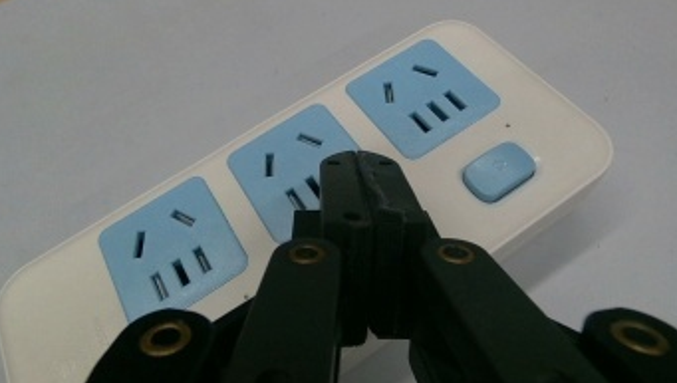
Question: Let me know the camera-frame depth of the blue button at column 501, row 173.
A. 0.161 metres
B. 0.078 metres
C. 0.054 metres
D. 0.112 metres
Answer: D. 0.112 metres

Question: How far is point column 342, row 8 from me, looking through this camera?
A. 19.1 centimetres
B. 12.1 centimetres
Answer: A. 19.1 centimetres

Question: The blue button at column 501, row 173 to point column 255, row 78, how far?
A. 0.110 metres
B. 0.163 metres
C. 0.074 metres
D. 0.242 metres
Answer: A. 0.110 metres

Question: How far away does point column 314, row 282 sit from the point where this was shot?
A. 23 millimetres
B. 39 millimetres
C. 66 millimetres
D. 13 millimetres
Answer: C. 66 millimetres

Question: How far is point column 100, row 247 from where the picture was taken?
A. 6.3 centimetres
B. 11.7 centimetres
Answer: B. 11.7 centimetres

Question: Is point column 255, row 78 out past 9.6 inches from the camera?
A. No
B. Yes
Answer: A. No

